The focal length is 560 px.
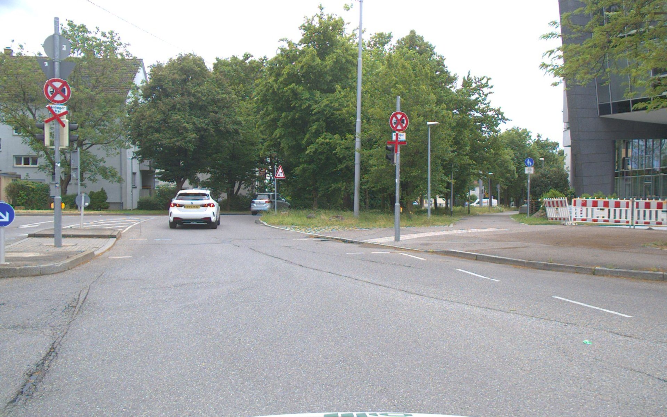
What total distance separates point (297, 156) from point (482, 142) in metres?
16.2

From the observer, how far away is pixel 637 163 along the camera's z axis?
43.6m

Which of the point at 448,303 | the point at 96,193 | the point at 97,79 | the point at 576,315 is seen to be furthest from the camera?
the point at 96,193

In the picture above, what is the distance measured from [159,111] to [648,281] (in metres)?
35.0

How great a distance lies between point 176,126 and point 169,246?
25.6 m

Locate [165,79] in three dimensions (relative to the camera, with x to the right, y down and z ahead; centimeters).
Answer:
(-1220, -844, 3950)

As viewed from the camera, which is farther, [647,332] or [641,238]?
[641,238]

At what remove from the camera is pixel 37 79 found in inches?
1866

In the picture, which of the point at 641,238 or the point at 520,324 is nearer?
the point at 520,324

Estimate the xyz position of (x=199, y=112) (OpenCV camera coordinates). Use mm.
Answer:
(-10716, -6785, 43132)

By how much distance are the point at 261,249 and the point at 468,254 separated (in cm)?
529

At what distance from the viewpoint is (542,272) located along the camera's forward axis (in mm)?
11070

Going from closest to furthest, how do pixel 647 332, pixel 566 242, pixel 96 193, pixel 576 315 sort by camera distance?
pixel 647 332
pixel 576 315
pixel 566 242
pixel 96 193

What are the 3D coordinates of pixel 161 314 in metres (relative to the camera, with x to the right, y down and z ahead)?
(-2.20, 1.29, 6.97)

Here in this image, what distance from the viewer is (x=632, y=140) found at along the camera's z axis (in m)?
44.9

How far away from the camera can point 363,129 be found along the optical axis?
97.0 ft

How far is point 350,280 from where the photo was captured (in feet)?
31.3

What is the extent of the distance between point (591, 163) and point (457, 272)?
27.4 meters

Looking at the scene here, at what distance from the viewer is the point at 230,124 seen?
1637 inches

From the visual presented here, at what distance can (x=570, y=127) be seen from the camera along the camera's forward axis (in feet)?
112

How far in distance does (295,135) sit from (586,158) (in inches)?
702

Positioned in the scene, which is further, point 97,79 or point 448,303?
point 97,79

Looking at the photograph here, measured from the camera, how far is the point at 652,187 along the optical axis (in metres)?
41.2
